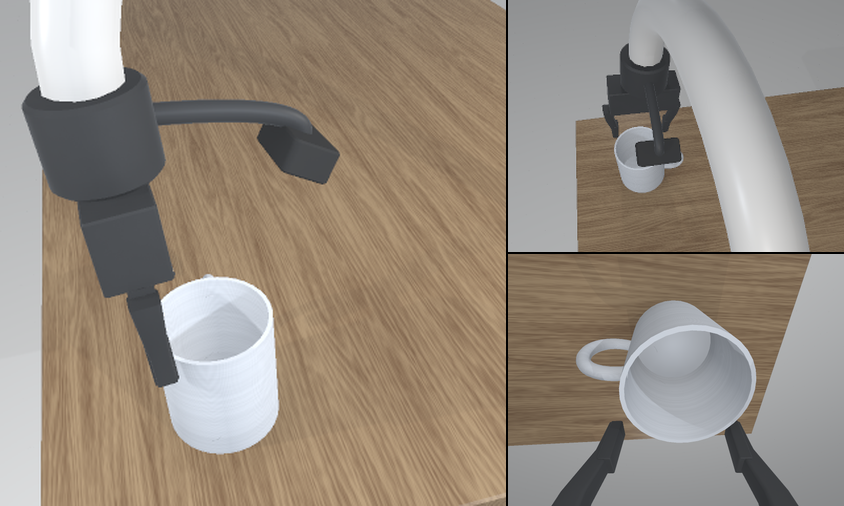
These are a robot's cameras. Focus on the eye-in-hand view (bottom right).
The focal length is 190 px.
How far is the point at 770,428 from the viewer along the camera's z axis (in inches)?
65.97

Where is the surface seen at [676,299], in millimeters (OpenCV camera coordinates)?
(1, -80, 189)

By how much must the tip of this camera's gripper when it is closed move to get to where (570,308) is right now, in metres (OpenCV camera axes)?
(-0.100, -0.107, 0.029)

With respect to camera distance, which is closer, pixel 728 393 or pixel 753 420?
pixel 728 393

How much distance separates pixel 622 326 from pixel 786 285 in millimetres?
174

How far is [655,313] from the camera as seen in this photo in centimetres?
15.1

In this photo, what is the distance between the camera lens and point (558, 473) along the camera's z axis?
1.646 meters

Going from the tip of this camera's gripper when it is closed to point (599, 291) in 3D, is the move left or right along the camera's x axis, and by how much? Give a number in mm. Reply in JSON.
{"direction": "left", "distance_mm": 71}

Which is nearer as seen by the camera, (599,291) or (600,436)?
(599,291)

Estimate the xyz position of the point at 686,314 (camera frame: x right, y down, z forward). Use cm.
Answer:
(0.7, -4.4, 12.6)

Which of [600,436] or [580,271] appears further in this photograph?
[600,436]

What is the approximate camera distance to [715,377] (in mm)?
183

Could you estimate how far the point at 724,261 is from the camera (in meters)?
0.177

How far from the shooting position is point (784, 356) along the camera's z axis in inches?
52.31

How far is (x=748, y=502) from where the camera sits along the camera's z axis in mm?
2265

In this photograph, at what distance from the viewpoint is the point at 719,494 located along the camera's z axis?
2110mm

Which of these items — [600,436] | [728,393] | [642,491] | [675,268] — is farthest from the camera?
[642,491]

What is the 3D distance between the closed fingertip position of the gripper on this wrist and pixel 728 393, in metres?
0.052

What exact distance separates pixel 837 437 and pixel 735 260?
7.736ft

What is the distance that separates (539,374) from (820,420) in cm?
211.0

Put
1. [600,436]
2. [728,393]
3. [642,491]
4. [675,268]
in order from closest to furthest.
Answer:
[728,393] < [675,268] < [600,436] < [642,491]

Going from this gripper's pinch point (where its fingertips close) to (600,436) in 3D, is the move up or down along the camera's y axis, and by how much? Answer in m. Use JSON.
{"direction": "down", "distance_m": 0.040}

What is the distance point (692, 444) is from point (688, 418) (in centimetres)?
159.8

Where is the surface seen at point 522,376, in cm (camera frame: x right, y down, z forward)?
(-17.0, -0.4, 20.9)

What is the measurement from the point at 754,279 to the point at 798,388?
1.577m

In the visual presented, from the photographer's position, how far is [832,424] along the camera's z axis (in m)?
1.742

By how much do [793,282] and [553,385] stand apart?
28.4 centimetres
